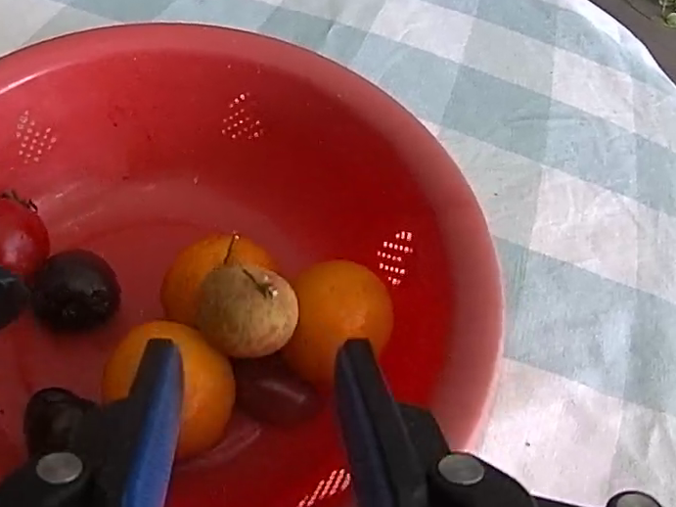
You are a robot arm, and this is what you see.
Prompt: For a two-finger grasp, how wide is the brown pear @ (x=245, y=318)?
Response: 0.026 metres.

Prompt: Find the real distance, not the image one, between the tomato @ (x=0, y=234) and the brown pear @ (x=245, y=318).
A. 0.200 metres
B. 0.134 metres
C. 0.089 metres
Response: C

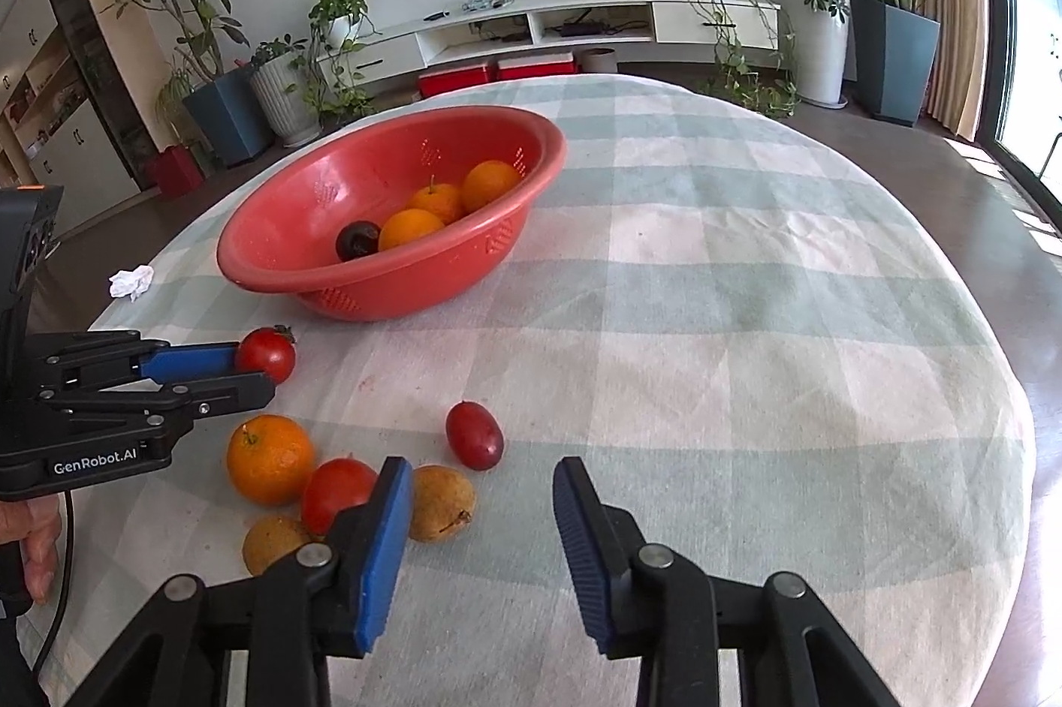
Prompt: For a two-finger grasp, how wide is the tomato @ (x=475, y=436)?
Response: 0.018 metres.

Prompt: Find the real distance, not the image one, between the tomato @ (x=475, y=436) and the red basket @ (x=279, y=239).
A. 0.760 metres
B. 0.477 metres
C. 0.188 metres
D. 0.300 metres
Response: C

